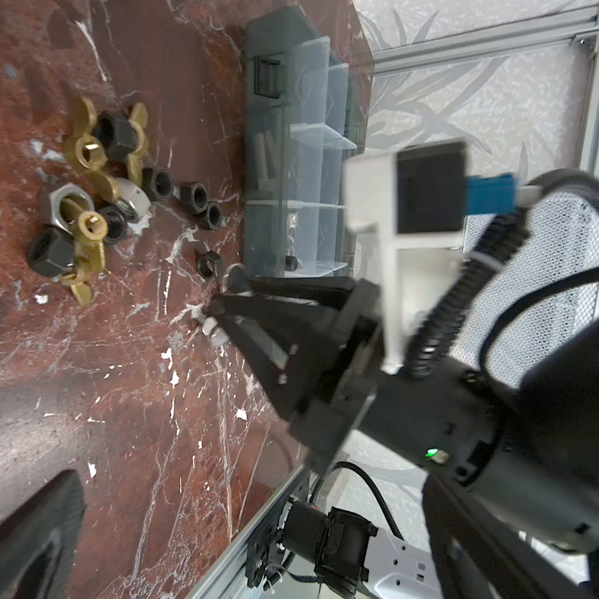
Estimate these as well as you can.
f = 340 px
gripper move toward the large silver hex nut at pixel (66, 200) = 9.7 centimeters to the left; 5.2 centimeters up; 11.4 centimeters forward
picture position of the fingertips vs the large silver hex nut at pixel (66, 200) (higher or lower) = lower
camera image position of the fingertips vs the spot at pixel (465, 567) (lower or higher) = higher
